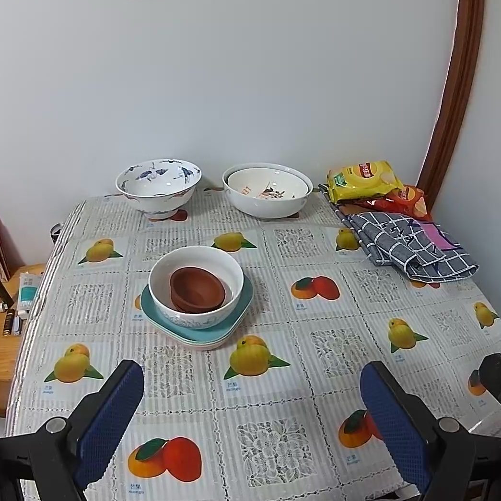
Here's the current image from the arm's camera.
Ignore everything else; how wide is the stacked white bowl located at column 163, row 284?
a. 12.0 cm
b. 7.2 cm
a.
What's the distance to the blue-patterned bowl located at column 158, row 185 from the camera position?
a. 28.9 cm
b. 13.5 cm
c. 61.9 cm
c.
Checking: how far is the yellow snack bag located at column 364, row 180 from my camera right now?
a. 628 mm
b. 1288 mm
a.
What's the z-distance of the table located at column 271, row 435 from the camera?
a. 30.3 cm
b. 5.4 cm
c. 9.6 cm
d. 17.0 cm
a.
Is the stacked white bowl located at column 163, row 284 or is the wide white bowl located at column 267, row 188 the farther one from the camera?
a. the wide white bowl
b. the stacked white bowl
a.
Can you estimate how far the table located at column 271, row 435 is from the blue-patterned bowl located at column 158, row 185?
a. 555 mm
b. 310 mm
a.
